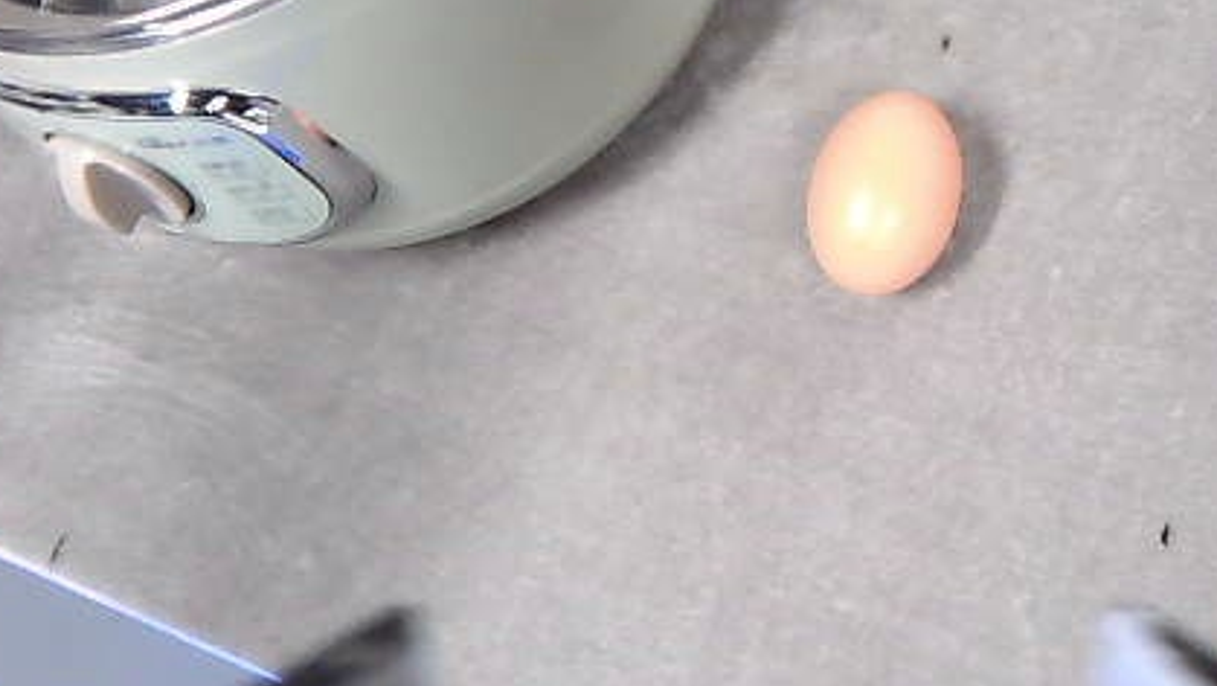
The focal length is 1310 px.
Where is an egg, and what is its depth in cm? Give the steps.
Pixel: (893, 170)
Opposite edges: (868, 291), (901, 93)
Size in the image = √((901 − 868)² + (291 − 93)²) = 201 px
Real size ≈ 5.6 cm
Depth = focal length × real size / size in the image = 1310 × 5.6 / 201 = 36.5 cm
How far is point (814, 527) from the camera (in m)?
0.37
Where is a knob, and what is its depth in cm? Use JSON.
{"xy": [111, 187], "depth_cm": 35.3}
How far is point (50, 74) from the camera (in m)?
0.32
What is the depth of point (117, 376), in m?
0.45
